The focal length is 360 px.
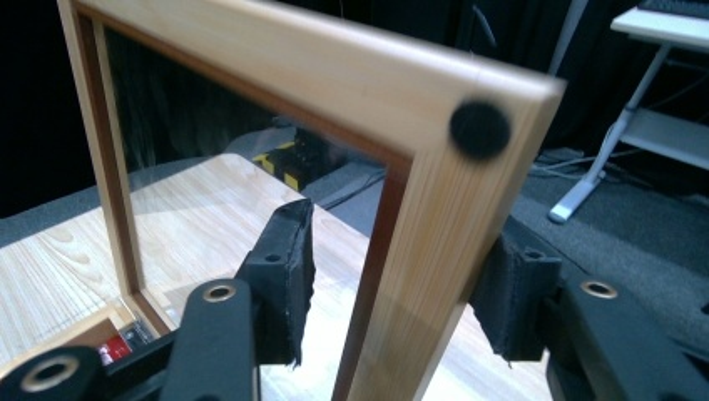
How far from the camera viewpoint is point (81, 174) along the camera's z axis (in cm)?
120.4

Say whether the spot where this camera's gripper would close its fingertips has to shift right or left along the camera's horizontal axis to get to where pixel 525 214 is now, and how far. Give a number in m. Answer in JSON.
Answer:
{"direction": "right", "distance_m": 0.698}

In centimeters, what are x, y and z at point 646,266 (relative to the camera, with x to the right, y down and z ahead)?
(105.4, 23.9, 130.0)

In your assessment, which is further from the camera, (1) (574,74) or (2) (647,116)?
(1) (574,74)

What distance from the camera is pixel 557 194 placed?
160.3cm

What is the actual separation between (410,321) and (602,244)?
1.600m

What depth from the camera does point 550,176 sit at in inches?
67.49

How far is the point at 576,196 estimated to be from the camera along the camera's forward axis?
1542mm

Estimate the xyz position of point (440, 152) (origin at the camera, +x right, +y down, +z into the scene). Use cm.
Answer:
(1.5, -0.9, 6.5)

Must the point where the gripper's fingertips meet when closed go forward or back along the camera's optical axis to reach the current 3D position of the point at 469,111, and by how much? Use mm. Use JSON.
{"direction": "back", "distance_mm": 52}

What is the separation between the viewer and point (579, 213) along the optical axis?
1511 millimetres

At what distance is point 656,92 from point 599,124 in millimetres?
302

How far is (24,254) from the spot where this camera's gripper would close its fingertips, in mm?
474

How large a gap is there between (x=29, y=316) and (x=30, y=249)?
0.328 ft

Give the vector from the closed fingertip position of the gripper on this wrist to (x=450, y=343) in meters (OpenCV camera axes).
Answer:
(0.083, 0.129, 0.231)

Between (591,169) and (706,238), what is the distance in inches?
18.81

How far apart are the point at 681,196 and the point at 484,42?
3.904ft

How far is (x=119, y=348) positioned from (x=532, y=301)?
0.975ft

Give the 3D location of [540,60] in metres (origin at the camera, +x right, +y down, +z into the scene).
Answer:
(0.907, -0.677, 1.753)

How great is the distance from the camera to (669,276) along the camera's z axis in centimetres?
126.8

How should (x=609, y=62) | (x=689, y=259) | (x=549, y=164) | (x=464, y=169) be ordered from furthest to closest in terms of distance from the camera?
(x=549, y=164), (x=609, y=62), (x=689, y=259), (x=464, y=169)

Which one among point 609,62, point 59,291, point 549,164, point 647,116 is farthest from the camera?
point 549,164

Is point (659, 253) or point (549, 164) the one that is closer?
point (659, 253)

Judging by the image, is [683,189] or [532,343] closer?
[532,343]

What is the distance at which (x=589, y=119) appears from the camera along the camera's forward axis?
1749mm

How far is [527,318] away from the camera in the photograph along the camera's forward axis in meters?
0.071

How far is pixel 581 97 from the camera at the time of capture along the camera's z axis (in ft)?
5.579
